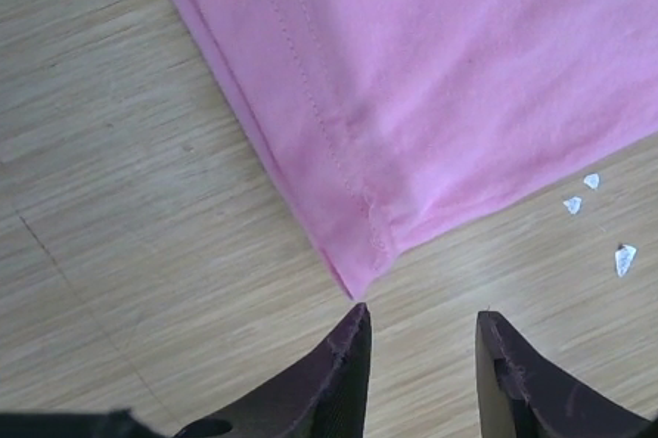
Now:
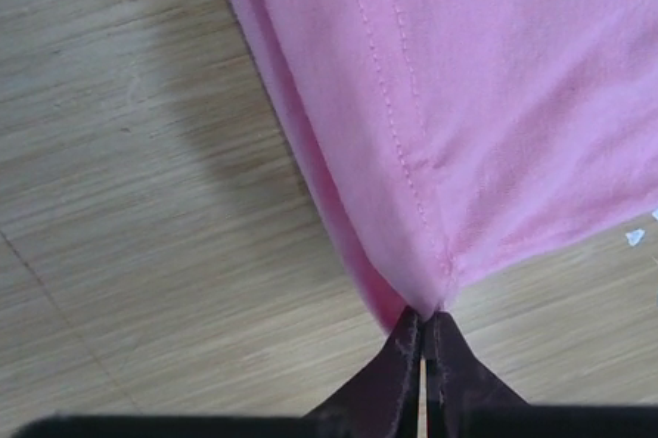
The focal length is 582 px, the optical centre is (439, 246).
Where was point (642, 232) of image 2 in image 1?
[579, 199]
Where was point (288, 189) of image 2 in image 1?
[248, 170]
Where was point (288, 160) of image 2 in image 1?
[244, 144]
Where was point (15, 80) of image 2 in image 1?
[25, 89]
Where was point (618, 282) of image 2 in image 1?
[570, 251]
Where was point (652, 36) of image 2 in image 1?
[535, 15]
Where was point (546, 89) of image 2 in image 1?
[451, 68]
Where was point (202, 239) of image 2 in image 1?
[182, 218]
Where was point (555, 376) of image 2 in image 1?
hidden
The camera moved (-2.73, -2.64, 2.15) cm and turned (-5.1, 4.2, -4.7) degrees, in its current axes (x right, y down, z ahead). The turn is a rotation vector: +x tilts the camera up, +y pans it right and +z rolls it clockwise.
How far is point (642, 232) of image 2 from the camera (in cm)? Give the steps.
Match in image 1: (579, 199)
Lens distortion: small
Without the rotation = (579, 199) rotated by (5.1, -4.2, 4.7) degrees = (541, 157)
Disparity in x = 541 - 642 = -101 px
Pixels from centre = 541 - 439 = 102 px
Depth = (focal length · move right - pixels from centre · move ahead) / disparity = (582 · (-2.73) - 102 · 2.15) / (-101) = (-1588.86 - 219.3) / (-101) = -1808.16 / (-101) = 17.9 cm
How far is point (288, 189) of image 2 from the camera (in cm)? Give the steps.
Match in image 1: (248, 170)
Lens distortion: small
Without the rotation = (248, 170) rotated by (5.1, -4.2, 4.7) degrees = (205, 96)
Disparity in y = 96 - 189 = -93 px
Pixels from centre = 96 - 246 = -150 px
Depth = (focal length · move down - pixels from centre · move ahead) / disparity = (582 · (-2.64) - (-150) · 2.15) / (-93) = (-1536.48 - (-322.5)) / (-93) = -1213.98 / (-93) = 13.1 cm
